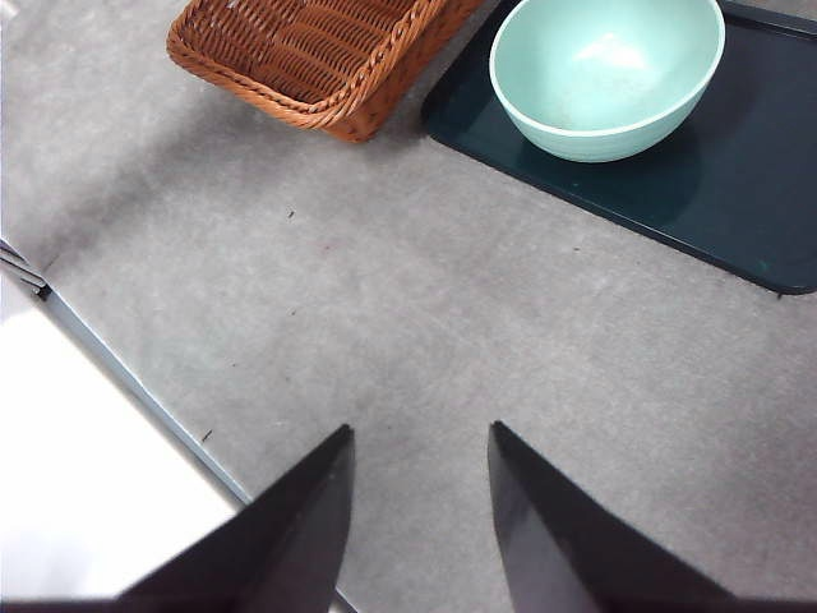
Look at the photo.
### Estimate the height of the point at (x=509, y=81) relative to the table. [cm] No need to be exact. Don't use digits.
five centimetres

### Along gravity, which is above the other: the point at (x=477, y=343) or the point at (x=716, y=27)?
the point at (x=716, y=27)

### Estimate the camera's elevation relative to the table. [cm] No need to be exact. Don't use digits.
thirty centimetres

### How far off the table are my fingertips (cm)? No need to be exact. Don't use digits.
eighteen centimetres

